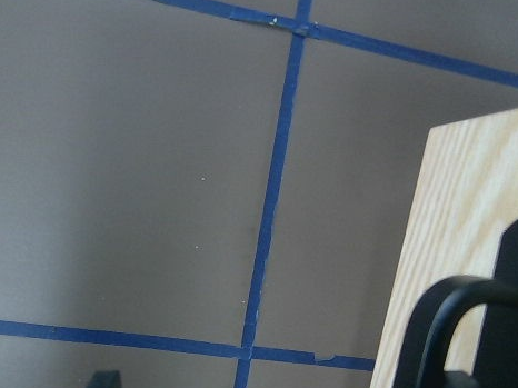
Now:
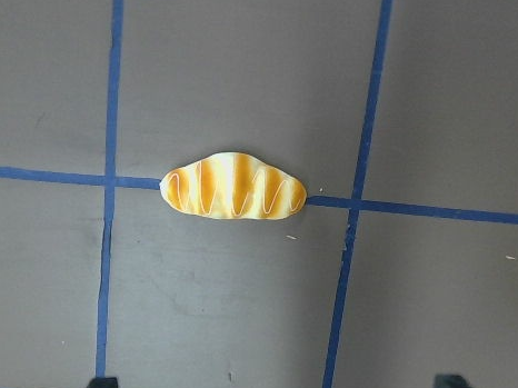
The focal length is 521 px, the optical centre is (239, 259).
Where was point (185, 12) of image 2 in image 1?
out of view
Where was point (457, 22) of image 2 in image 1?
[29, 74]
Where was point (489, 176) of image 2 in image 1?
[91, 281]
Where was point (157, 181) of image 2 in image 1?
out of view
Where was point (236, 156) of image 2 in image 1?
out of view
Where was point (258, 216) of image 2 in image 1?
out of view
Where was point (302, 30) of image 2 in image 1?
out of view
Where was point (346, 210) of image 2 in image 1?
out of view
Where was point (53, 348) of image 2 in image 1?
out of view
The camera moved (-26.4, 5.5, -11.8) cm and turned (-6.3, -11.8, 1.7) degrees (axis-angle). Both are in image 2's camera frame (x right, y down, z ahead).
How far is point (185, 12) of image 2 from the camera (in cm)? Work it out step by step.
In image 1: out of view, so can't triangulate
Depth ≈ 46.4 cm
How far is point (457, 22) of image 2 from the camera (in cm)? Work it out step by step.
In image 1: (29, 74)
Lens distortion: small
Without the rotation = (29, 74) rotated by (6.3, 11.8, -1.7) degrees = (133, 25)
Disparity in x = 133 - 457 = -324 px
Pixels from centre = 133 - 239 = -106 px
Depth = (focal length * move right - pixels from centre * move ahead) / disparity = (521 * (-26.4) - (-106) * (-11.8)) / (-324) = (-13754.4 - 1250.8) / (-324) = -15005.2 / (-324) = 46.3 cm
